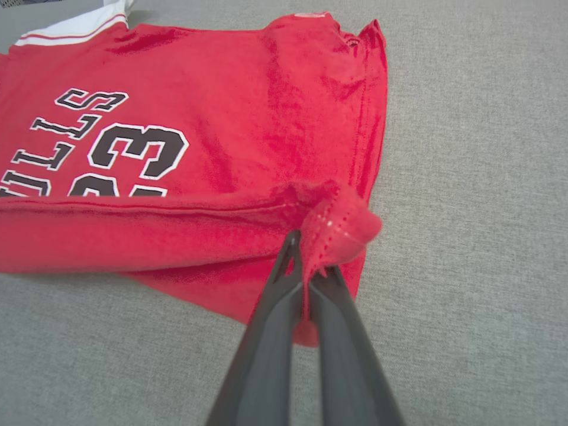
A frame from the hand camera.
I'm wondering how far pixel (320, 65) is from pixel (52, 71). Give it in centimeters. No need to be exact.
~27 centimetres
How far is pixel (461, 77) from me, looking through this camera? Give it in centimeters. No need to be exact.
Close to 21 centimetres.
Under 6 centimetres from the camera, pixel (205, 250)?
Nope
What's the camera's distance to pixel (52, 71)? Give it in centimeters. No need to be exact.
Approximately 29 centimetres.
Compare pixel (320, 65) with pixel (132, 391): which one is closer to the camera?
Pixel (132, 391), I think.
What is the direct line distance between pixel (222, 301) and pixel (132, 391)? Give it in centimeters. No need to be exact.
The distance is about 7 centimetres.
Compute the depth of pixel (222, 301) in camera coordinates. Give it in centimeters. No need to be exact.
17 centimetres or so.
